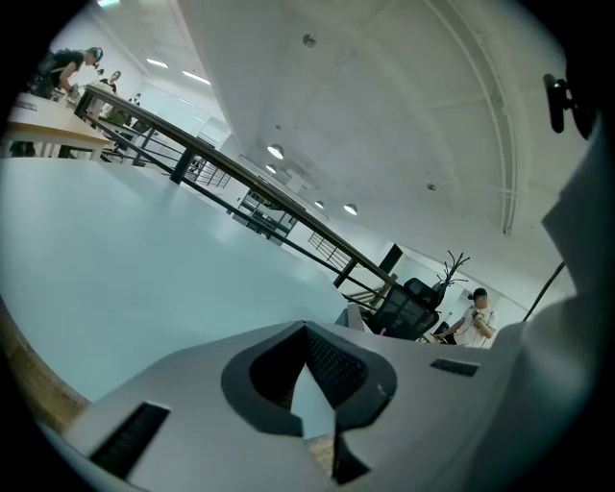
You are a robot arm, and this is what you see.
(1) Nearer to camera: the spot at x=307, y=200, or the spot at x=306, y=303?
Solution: the spot at x=306, y=303
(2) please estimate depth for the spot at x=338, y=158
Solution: ~3.8 m
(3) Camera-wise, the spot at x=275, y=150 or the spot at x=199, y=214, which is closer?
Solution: the spot at x=199, y=214
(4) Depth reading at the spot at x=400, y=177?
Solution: ~3.1 m
